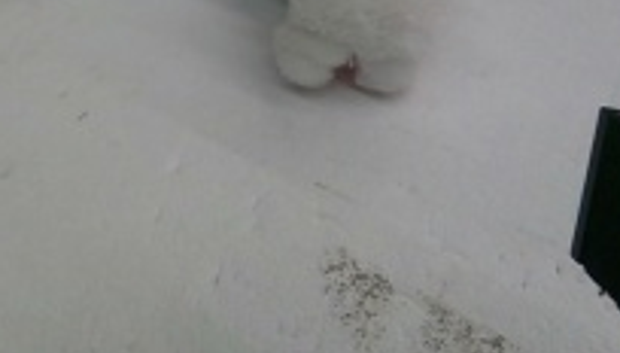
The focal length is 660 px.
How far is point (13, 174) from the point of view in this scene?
0.20 m

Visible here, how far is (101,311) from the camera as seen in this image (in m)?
0.17

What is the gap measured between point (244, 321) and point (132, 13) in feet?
0.47

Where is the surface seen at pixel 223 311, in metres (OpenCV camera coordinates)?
(-0.023, 0.035, 0.174)

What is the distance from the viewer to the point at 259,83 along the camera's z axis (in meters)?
0.23

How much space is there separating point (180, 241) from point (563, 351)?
9.8 centimetres

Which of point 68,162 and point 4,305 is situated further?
point 68,162

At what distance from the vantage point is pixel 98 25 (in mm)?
250

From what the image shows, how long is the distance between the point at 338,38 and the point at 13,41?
5.25 inches

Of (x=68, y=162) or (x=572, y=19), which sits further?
(x=572, y=19)

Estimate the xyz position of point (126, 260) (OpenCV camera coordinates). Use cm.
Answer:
(-5.2, 2.3, 18.2)

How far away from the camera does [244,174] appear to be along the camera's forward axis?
0.667 feet

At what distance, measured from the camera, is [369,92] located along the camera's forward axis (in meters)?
0.23

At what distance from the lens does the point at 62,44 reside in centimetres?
24.2

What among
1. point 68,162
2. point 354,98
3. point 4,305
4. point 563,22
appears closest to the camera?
point 4,305

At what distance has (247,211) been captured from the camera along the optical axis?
0.638ft

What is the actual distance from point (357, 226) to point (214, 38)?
3.85 inches

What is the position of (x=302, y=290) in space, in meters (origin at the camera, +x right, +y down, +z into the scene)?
(-0.003, 0.029, 0.179)

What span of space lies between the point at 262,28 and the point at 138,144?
0.07 metres

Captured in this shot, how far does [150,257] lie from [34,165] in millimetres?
54

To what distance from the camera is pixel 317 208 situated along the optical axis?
0.643ft

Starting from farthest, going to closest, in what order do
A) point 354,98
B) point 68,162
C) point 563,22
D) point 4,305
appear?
point 563,22, point 354,98, point 68,162, point 4,305

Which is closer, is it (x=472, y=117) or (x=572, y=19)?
(x=472, y=117)
